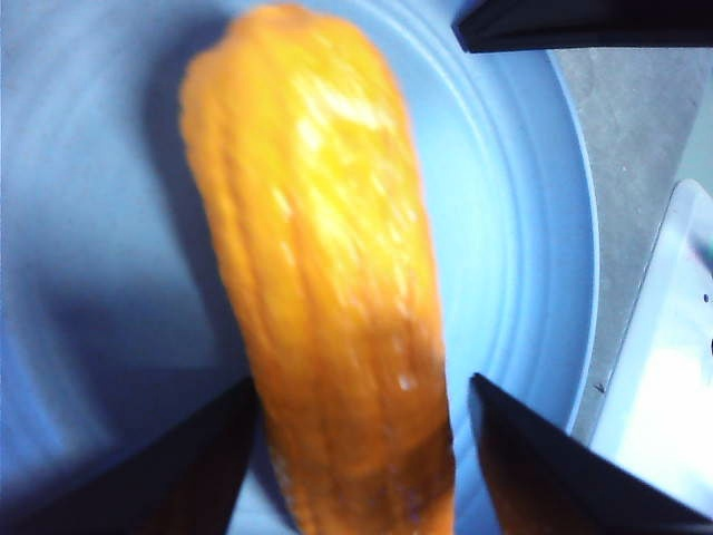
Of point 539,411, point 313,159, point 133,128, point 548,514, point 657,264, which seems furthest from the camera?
point 657,264

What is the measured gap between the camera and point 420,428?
0.373ft

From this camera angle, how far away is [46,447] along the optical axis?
0.382 ft

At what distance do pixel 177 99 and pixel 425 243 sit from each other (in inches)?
2.85

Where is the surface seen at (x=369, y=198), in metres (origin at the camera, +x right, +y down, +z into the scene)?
(0.001, -0.015, 0.108)

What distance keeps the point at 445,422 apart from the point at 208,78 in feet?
0.30

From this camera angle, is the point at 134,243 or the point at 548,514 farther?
the point at 134,243

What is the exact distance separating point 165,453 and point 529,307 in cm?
15.5

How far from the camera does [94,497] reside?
7.4 centimetres

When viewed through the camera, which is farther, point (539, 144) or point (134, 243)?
point (539, 144)

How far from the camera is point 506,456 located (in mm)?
97

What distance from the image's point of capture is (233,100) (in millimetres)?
101

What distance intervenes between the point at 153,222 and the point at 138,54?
4.1 centimetres

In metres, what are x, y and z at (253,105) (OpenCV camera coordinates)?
(-0.022, -0.032, 0.100)

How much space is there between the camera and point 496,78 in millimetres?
189

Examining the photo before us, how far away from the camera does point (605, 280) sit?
326 millimetres

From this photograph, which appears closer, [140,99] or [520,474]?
[520,474]

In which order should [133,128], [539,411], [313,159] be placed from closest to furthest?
[313,159] → [133,128] → [539,411]

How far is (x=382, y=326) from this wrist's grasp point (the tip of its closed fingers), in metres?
0.02

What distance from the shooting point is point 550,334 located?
204mm

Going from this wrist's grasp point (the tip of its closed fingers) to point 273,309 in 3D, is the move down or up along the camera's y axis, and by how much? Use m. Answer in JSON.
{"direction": "up", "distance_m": 0.021}

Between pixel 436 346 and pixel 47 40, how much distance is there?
0.370 ft

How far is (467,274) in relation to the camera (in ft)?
0.63

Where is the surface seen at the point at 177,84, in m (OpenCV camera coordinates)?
(-0.048, -0.047, 0.129)

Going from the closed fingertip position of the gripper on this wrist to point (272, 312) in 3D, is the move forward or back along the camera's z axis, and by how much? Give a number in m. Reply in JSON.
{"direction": "back", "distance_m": 0.018}

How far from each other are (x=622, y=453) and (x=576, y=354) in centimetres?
15.2

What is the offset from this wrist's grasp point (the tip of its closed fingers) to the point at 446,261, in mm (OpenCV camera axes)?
(29, -32, 64)
